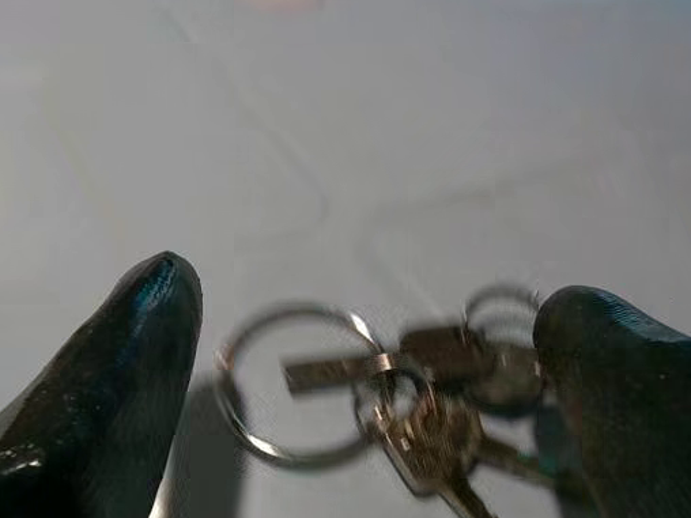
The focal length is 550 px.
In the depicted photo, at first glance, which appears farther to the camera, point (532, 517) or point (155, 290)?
point (532, 517)

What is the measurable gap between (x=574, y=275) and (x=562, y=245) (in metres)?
0.01

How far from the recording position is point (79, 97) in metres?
0.19

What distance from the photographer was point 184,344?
8.7 cm

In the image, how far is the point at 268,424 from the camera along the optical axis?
0.12m

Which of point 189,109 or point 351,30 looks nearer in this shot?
point 189,109

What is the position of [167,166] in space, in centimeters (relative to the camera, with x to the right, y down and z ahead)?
(-5.6, -2.9, 17.0)

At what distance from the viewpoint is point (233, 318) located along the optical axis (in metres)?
0.13

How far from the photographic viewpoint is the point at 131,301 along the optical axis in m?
0.08

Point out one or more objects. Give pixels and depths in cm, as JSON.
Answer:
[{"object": "keys", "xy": [414, 416], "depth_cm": 11.7}]

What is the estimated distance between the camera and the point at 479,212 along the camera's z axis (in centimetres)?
16.9

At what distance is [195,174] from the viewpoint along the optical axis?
169mm

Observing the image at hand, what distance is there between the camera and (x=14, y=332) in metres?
0.12

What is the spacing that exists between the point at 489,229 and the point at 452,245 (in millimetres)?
14

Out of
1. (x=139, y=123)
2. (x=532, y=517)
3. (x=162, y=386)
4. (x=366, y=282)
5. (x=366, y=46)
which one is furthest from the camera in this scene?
(x=366, y=46)

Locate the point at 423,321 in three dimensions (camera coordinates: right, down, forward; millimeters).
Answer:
(19, 15, 136)

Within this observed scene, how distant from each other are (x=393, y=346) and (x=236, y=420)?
0.04 m

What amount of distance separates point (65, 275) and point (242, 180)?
58 millimetres
